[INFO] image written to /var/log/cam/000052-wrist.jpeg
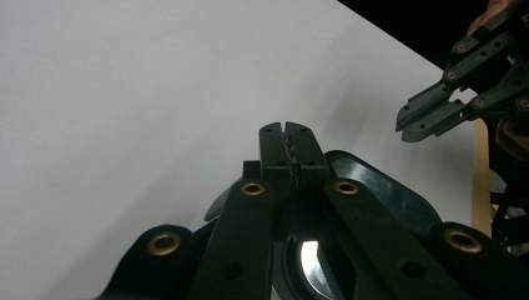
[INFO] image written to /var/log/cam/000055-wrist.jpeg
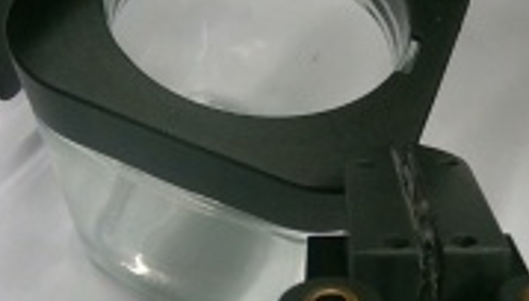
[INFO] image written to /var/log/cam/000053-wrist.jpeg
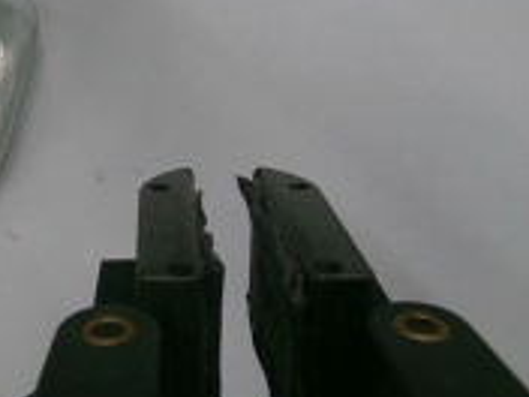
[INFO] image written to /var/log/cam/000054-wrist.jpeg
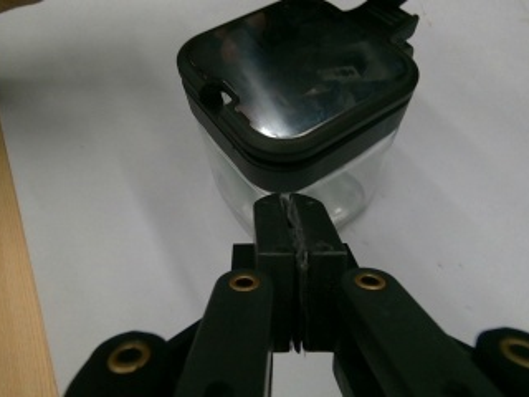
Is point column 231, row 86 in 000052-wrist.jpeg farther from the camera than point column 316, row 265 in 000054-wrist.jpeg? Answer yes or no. yes
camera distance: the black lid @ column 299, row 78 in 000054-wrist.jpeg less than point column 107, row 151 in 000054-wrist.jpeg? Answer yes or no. yes
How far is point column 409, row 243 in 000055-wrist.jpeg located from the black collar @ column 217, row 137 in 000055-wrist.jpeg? 4.1 cm
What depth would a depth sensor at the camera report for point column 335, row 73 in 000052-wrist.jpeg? 32.5 cm
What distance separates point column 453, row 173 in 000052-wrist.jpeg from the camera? 30.3 cm
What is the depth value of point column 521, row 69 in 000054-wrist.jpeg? 25.2 cm
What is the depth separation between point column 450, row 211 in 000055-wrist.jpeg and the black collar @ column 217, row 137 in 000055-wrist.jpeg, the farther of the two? 2.1 cm
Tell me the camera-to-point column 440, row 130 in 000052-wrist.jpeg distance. 19.0 cm
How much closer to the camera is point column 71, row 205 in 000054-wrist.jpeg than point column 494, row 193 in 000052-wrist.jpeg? 11.0 cm
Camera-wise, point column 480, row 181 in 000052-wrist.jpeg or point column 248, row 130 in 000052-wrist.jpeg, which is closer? point column 248, row 130 in 000052-wrist.jpeg
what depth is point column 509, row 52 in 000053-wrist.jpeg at 19.6 cm
